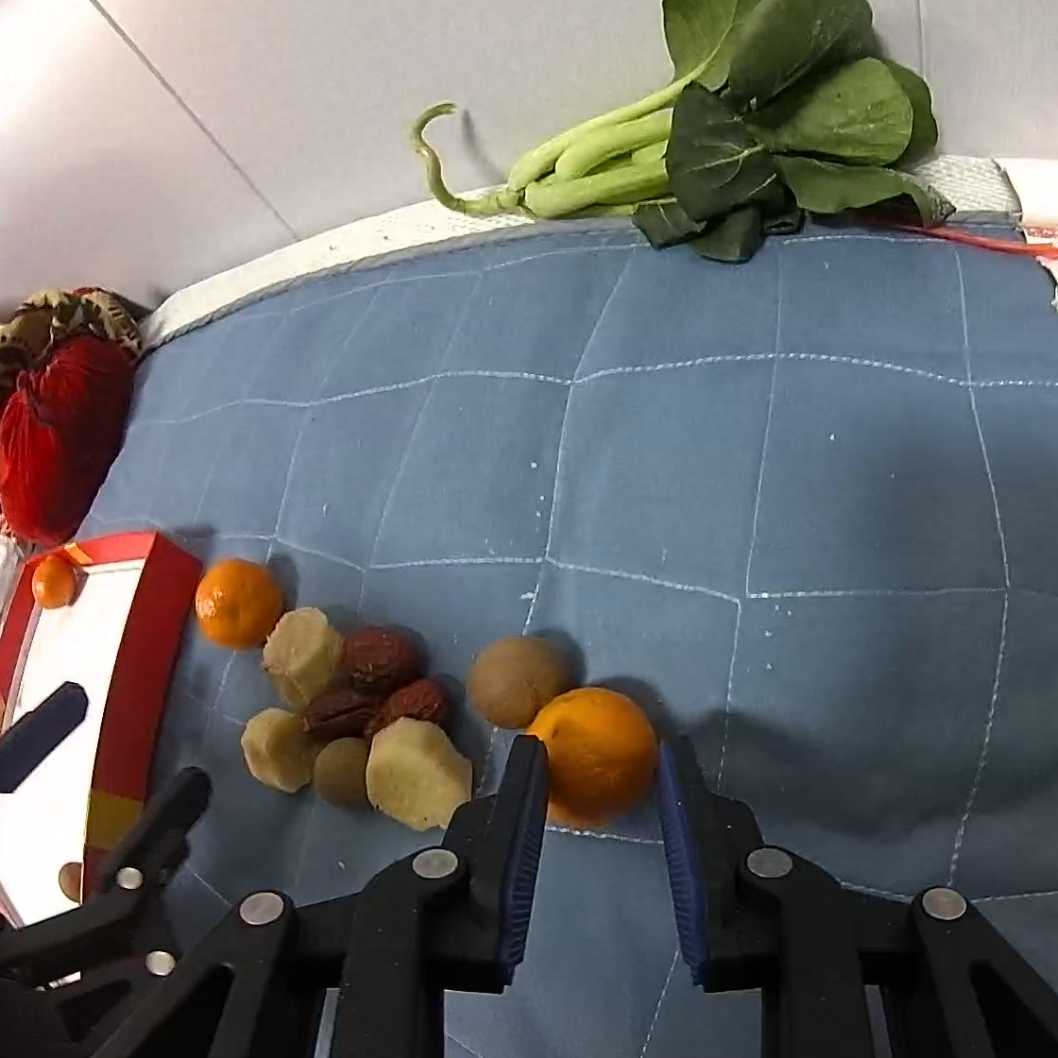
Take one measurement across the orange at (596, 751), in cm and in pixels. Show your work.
Physical span ≈ 3.1 cm
Endpoints: (579, 689), (614, 816)
Span in pixels = √((614 − 579)² + (816 − 689)²) = 132 px
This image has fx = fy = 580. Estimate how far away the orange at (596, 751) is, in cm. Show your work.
Depth = focal length × physical span / span in pixels = 580 × 3.1 / 132 = 13.6 cm
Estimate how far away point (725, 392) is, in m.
0.164
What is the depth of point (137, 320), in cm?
39.1
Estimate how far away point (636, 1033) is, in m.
0.111
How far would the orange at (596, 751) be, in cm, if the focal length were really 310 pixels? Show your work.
Depth = focal length × physical span / span in pixels = 310 × 3.1 / 132 = 7.3 cm
